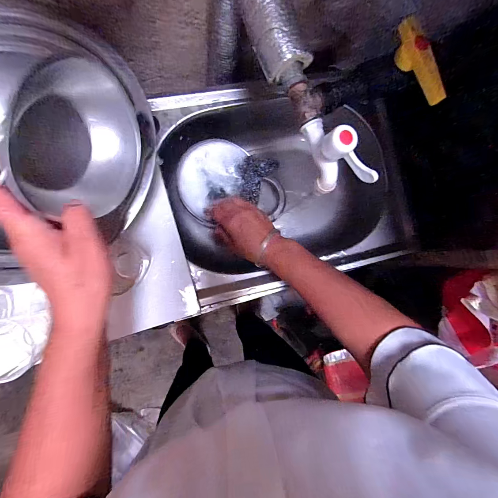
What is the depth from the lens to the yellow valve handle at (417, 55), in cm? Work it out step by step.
Opposite edges: (403, 19), (431, 106)
Real size parallel to the image plane: about 9.5 cm
Size in pixels = sqrt((431 - 403)^2 + (106 - 19)^2) = 91 px
Focal length: about 280 px
Depth = focal length * real size / size in pixels = 280 * 9.5 / 91 = 29.2 cm
